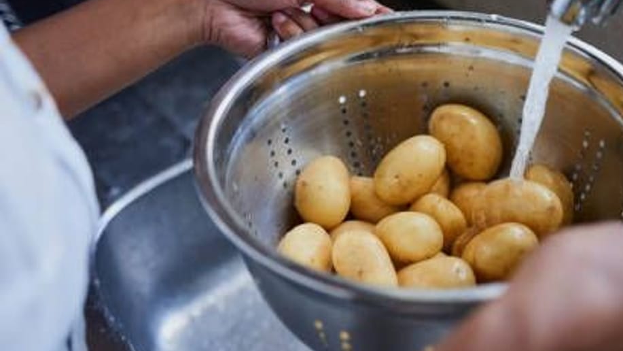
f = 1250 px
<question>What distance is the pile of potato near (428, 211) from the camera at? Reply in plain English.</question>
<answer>Somewhere near 81.2 cm.</answer>
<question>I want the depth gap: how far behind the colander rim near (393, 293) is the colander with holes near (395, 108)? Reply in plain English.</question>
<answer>It's 20.8 cm deeper.</answer>
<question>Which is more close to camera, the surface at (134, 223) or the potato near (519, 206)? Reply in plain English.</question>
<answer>The potato near (519, 206) is nearer.</answer>
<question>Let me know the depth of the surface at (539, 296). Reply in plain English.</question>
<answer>Depth: 55.6 cm.</answer>
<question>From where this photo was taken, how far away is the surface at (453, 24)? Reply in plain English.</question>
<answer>About 80.1 cm from the camera.</answer>
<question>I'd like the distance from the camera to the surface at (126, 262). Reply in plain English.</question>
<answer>It's 103.4 cm away.</answer>
